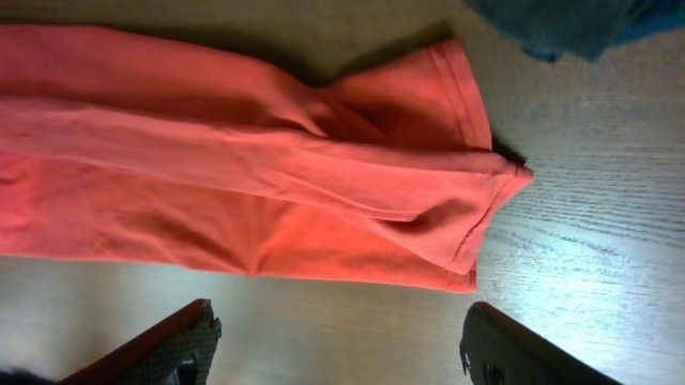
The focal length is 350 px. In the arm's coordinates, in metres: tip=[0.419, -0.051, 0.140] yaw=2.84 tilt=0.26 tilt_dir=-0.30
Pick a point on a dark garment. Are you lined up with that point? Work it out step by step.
Dark garment: at (558, 27)
Going straight down, the gripper lands at: (390, 176)
Gap right in the image ≈ 0.061 m
Gap up in the image ≈ 0.073 m
Image right, in the arm's axes = (cos(yaw), sin(yaw)) = (cos(2.84), sin(2.84)) = (-0.955, 0.297)
Image up, in the arm's axes = (-sin(yaw), cos(yaw)) = (-0.297, -0.955)
Move = gap right × image right + gap up × image up = 0.061 × (-0.955, 0.297) + 0.073 × (-0.297, -0.955) = (-0.080, -0.052) m
Goal = tip + move = (0.419, -0.051) + (-0.080, -0.052) = (0.339, -0.103) m
Length of the move = √((-0.080)² + (-0.052)²) = 0.095 m
Lined up (within 0.02 m)? 0.095 ≥ 0.02, so no
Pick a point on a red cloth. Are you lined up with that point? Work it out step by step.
Red cloth: at (194, 164)
Going straight down, the gripper lands at: (390, 176)
Gap right in the image ≈ -0.128 m
Gap up in the image ≈ -0.007 m (measured in the arm's xy plane; from this camera angle, the point appears above the landing spot)
Image right, in the arm's axes = (cos(yaw), sin(yaw)) = (cos(2.84), sin(2.84)) = (-0.955, 0.297)
Image up, in the arm's axes = (-sin(yaw), cos(yaw)) = (-0.297, -0.955)
Move = gap right × image right + gap up × image up = -0.128 × (-0.955, 0.297) + (-0.007) × (-0.297, -0.955) = (0.124, -0.031) m
Goal = tip + move = (0.419, -0.051) + (0.124, -0.031) = (0.543, -0.082) m
Length of the move = √(0.124² + (-0.031)²) = 0.128 m
Lined up (within 0.02 m)? 0.128 ≥ 0.02, so no
